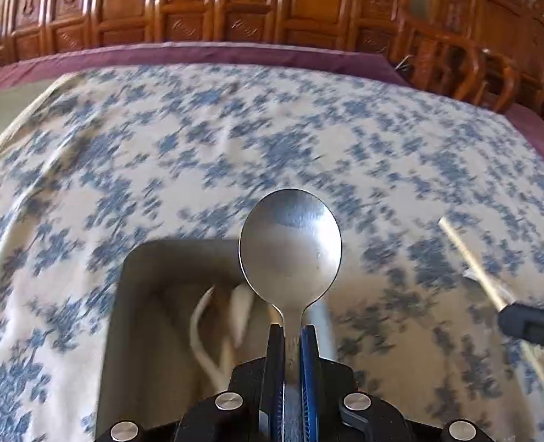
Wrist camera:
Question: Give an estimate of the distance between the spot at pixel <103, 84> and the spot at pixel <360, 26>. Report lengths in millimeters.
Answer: Around 979 millimeters, point to point.

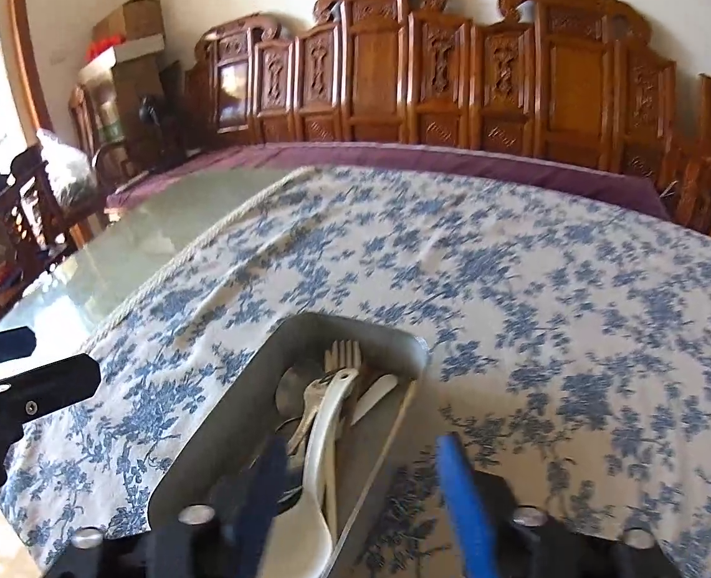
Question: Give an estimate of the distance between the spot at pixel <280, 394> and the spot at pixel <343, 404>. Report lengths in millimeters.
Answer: Around 57 millimeters, point to point.

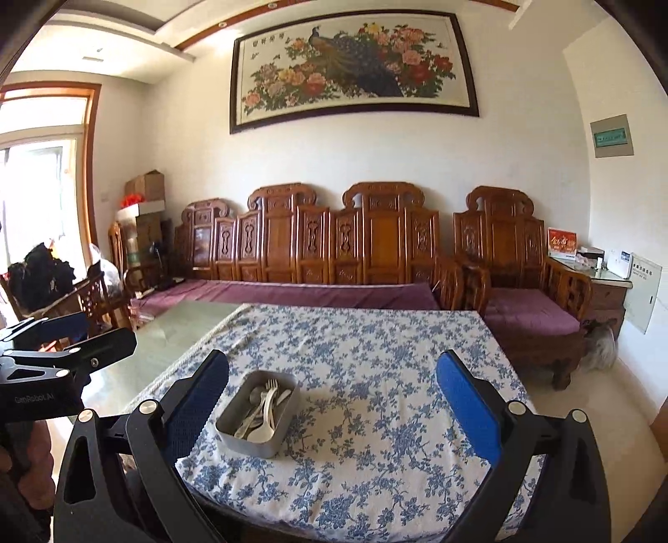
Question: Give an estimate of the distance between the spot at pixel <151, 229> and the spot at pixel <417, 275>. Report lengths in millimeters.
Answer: Around 2150 millimeters, point to point.

